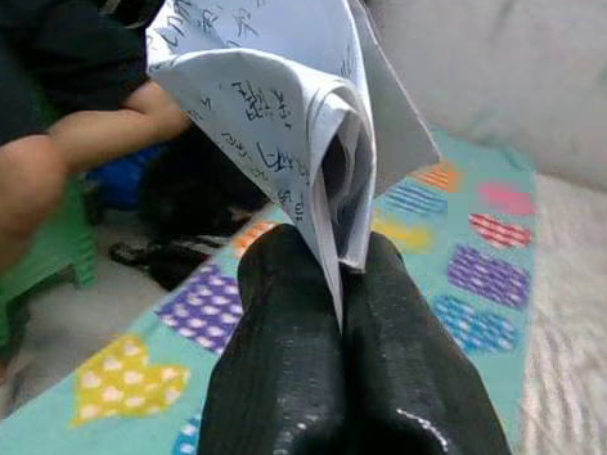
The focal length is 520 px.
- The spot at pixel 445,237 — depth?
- 947 mm
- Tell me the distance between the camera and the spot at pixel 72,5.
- 911 mm
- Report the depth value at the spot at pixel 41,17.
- 868 mm
